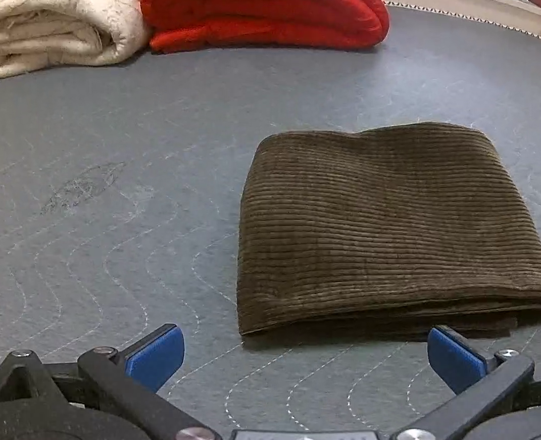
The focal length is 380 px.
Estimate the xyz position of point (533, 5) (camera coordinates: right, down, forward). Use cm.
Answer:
(99.8, -87.3, 102.7)

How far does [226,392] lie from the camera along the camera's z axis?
29.1 cm

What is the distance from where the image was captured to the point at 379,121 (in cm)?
58.6

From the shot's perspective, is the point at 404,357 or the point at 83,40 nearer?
the point at 404,357

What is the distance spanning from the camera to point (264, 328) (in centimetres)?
29.2

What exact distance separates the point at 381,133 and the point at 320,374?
282mm

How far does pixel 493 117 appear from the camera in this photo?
612 millimetres

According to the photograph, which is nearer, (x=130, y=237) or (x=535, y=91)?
(x=130, y=237)

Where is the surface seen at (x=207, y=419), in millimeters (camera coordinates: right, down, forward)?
(-55, 161, 274)

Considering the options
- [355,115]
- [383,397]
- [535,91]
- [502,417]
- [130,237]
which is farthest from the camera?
[535,91]

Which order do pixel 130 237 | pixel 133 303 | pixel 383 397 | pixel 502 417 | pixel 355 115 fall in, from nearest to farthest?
1. pixel 502 417
2. pixel 383 397
3. pixel 133 303
4. pixel 130 237
5. pixel 355 115

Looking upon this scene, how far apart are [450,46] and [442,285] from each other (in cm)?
87.7

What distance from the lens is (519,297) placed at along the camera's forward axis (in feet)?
0.91

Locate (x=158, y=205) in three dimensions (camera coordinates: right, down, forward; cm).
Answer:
(-13.9, -1.9, 45.4)

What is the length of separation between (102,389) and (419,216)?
34.6 cm

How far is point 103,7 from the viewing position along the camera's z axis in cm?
69.2

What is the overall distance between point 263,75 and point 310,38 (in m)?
0.18

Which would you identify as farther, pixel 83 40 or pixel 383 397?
pixel 83 40

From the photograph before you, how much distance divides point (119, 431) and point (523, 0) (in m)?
1.68

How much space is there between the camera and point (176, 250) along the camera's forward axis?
0.40 metres

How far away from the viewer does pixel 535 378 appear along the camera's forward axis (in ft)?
0.24

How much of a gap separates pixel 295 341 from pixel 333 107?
428mm

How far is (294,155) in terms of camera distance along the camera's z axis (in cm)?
40.2
